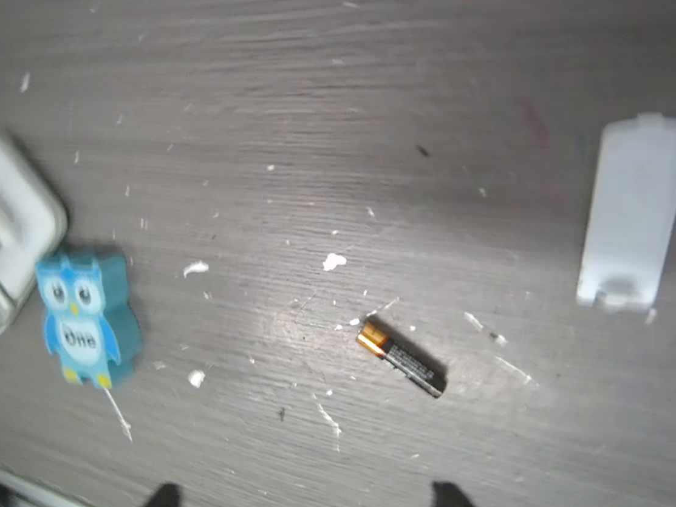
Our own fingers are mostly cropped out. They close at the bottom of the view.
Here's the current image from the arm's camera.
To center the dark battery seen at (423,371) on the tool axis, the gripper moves 0.05 metres right and 0.03 metres down.
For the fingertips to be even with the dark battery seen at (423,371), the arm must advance 0.08 metres.
